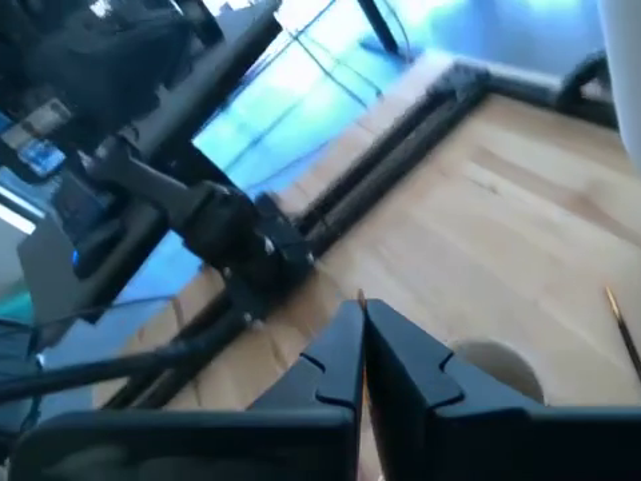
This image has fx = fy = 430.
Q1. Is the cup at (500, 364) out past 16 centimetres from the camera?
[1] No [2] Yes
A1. [2] Yes

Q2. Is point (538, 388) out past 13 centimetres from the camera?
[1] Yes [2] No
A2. [1] Yes

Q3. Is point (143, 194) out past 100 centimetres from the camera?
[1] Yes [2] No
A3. [2] No

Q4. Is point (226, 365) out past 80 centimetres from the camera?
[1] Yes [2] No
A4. [2] No

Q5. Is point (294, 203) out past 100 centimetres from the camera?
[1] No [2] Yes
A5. [1] No

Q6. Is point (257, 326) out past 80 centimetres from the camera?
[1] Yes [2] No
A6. [2] No

